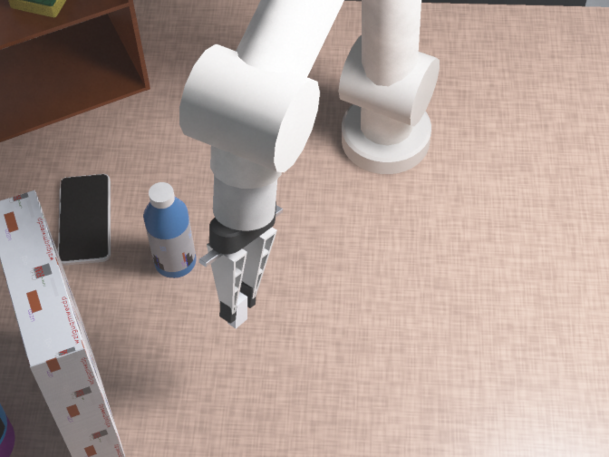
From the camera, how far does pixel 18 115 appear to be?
1.63 metres

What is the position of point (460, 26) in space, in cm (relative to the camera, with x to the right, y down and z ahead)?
(23.6, -30.4, 172.1)

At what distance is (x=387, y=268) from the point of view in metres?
1.48

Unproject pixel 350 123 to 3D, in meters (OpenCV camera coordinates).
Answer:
(0.063, -0.145, 1.574)

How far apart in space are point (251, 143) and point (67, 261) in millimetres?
518

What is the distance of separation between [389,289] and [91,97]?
1.735 ft

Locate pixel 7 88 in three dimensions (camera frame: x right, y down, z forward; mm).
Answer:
(-433, -204, 1661)

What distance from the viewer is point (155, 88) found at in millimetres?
1664

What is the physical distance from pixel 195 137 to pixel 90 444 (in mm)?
387

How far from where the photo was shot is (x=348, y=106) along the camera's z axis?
163.7 cm

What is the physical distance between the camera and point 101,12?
59.40 inches

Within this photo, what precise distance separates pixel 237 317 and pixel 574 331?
17.33 inches

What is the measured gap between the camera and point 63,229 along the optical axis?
151.5 centimetres

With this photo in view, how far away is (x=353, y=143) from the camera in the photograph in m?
1.55

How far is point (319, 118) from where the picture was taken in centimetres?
162.6

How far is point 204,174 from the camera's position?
1573mm
